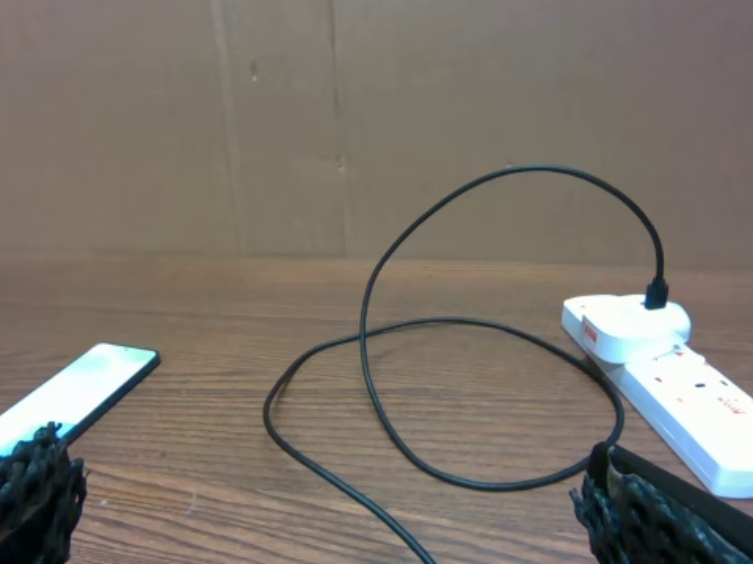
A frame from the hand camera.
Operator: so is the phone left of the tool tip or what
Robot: yes
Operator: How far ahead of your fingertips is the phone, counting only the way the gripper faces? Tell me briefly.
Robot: The remaining forward travel before the fingers are even with the phone is 26.3 centimetres.
